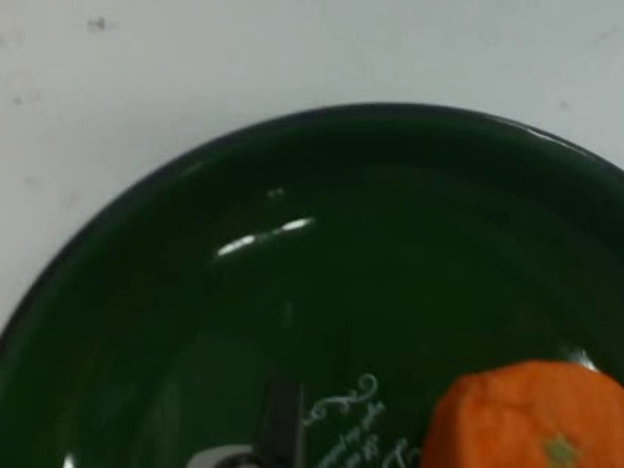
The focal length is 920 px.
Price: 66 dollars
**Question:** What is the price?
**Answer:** The price is 66 dollars.

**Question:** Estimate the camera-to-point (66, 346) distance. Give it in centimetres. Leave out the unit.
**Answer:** 26.2

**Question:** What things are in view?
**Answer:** A dark green plate, a rounded orange object and a dark shape at the bottom edge that is probably part of the gripper.

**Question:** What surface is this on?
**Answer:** A whitish surface with small marks

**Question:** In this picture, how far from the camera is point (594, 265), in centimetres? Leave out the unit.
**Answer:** 26.8

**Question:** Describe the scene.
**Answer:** A shiny dark green plate with pale decorative writing sits on a whitish surface. A bright orange, rounded object with a small greenish spot is on it at the lower right. A dark, blurry shape, probably part of the gripper, pokes in at the bottom edge.

